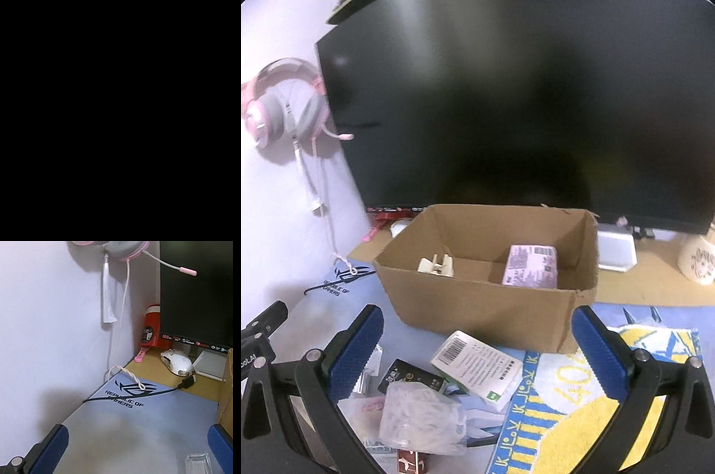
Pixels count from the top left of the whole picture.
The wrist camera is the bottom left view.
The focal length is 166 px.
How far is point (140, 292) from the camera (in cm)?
46.2
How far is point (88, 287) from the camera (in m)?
0.290
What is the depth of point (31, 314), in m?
0.205
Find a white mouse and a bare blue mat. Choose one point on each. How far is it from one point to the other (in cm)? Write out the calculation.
White mouse: pixel (177, 362), depth ≈ 40.7 cm
Bare blue mat: pixel (129, 432), depth ≈ 26.8 cm
Offset across the image ≈ 17.1 cm
Depth offset = 40.7 - 26.8 = 13.9 cm
Total distance = √(offset across the image² + depth offset²) = √(17.1² + 13.9²) = 22.0 cm
